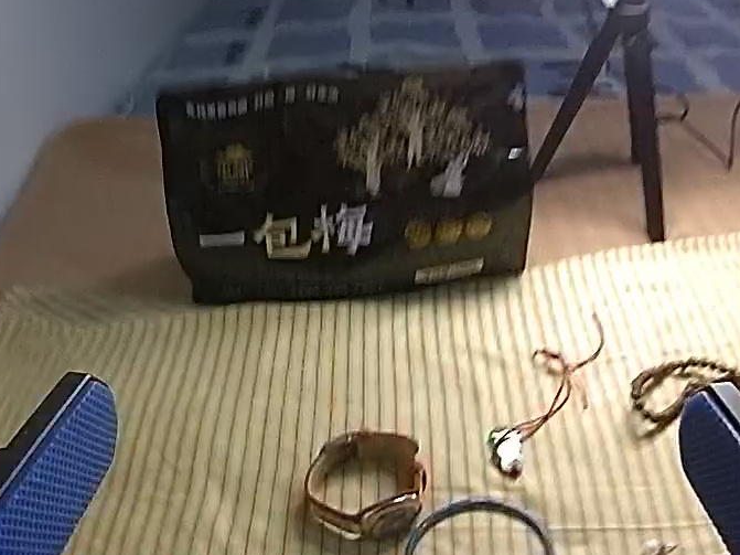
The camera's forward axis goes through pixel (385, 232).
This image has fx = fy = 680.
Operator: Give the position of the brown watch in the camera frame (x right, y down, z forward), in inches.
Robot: (-0.5, 5.8, 13.0)
